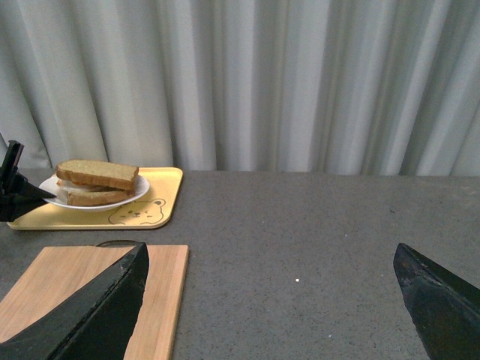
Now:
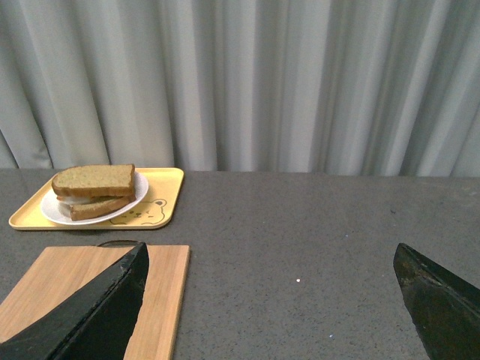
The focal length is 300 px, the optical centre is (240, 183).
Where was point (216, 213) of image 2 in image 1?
[215, 213]
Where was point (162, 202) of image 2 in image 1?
[161, 202]
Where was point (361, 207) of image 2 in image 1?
[361, 206]
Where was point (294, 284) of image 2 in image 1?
[293, 284]
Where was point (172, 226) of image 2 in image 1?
[171, 226]
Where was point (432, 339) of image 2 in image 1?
on the gripper
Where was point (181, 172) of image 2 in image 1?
[180, 171]
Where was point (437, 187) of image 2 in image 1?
[437, 186]
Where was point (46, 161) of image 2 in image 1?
[45, 161]
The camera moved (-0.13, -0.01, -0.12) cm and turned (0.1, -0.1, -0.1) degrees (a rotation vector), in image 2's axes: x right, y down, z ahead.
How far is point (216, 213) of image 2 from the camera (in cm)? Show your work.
Same point in image 1: (215, 213)
Lens distortion: small
Without the rotation = (215, 213) rotated by (-0.1, 0.1, 0.1) degrees = (215, 213)
Parallax in x = 215 - 216 = -1 px, too small to triangulate
Estimated depth ≈ 59.4 cm
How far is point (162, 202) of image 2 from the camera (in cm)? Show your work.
Same point in image 1: (161, 202)
Lens distortion: small
Without the rotation = (161, 202) rotated by (-0.1, 0.1, 0.1) degrees = (162, 202)
Parallax in x = 162 - 162 = 0 px, too small to triangulate
Estimated depth ≈ 62.4 cm
